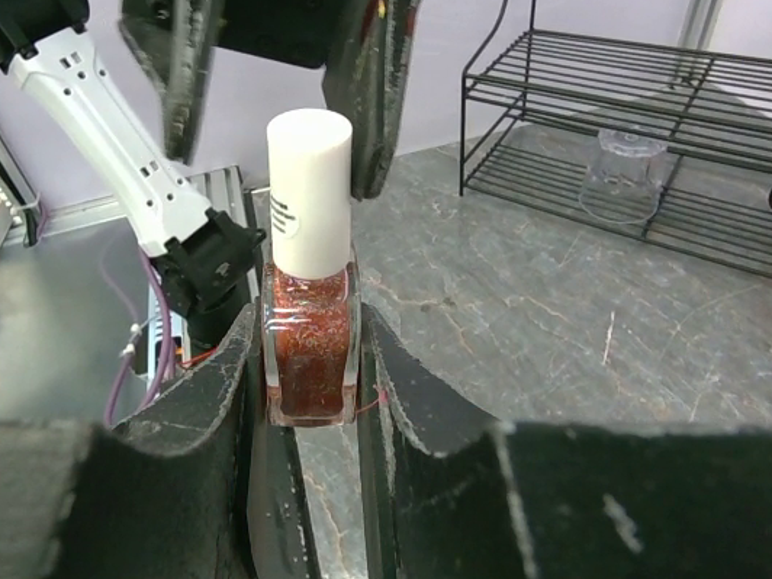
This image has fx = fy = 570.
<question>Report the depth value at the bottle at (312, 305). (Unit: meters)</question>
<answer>0.112 m</answer>
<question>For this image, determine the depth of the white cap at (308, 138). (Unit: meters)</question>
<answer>0.097 m</answer>
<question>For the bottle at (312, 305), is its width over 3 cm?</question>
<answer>No</answer>
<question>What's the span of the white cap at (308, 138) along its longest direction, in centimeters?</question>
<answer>3.3 cm</answer>
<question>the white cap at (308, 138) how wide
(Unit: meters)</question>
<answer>0.014 m</answer>
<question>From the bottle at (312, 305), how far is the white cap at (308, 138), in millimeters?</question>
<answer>34 mm</answer>
